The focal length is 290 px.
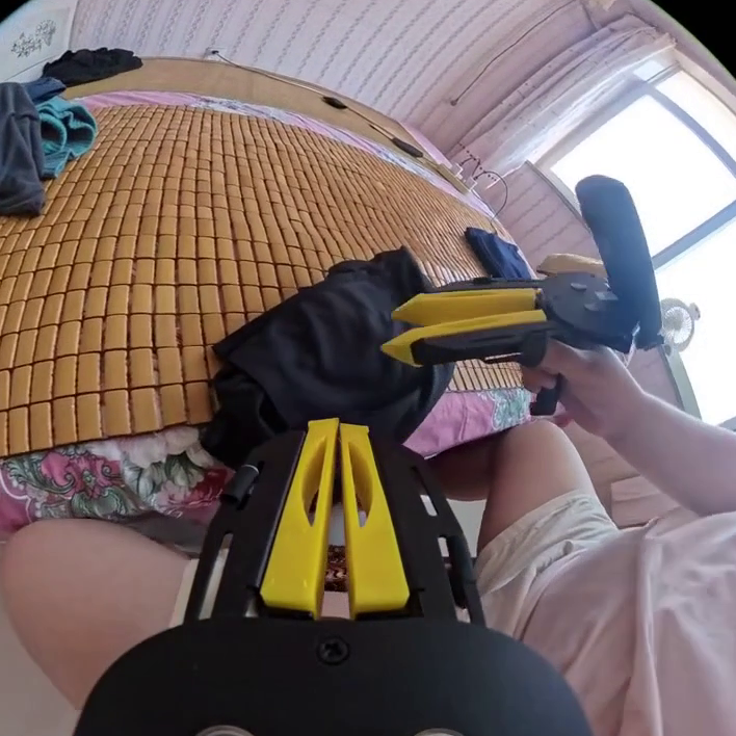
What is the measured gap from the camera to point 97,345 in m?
0.236

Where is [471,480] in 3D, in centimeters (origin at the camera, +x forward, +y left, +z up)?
(71.0, -28.0, -28.9)

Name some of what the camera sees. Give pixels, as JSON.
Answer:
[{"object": "bamboo mat", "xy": [102, 255]}, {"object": "black long sleeve", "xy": [310, 348]}]

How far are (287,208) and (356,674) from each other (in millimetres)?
658

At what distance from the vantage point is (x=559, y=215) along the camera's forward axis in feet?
6.107

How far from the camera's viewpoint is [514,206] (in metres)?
2.078

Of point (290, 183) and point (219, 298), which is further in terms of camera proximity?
point (290, 183)

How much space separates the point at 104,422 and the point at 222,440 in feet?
0.419

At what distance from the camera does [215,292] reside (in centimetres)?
35.7

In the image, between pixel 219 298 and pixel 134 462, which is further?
pixel 219 298

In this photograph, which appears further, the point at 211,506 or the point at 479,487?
the point at 479,487

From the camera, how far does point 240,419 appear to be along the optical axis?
0.857 feet

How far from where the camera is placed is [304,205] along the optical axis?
1.914 ft

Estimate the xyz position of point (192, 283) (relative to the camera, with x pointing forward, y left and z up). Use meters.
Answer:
(0.344, 0.230, 0.122)

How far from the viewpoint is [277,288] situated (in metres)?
0.418

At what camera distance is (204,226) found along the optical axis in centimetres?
39.7

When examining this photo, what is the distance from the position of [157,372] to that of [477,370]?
57.8 cm

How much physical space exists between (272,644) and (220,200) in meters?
0.609
